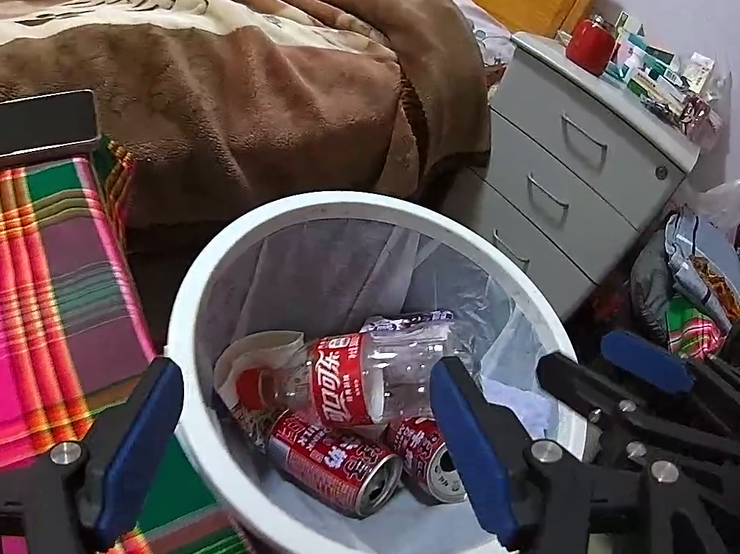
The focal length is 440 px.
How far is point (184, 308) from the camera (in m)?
0.201
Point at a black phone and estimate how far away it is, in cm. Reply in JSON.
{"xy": [34, 129], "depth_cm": 26.7}
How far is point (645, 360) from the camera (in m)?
0.168
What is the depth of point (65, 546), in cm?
4.9
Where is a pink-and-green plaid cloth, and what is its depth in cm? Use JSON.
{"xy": [26, 336], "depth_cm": 17.6}
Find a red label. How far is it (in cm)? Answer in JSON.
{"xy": [336, 358], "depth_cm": 25.2}
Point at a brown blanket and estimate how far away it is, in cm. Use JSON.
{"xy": [252, 64], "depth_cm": 55.7}
